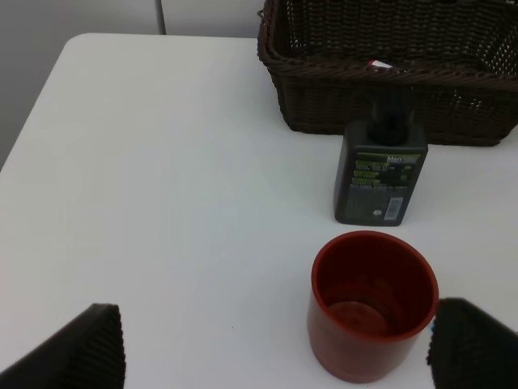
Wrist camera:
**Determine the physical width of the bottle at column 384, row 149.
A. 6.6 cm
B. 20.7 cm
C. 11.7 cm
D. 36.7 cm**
A

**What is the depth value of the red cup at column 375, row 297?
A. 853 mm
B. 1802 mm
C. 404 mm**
C

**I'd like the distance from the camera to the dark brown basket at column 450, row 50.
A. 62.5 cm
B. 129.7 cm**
A

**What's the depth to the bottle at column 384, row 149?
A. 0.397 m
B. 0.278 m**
A

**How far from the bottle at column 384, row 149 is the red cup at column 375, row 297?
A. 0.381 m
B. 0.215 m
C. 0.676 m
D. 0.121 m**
D

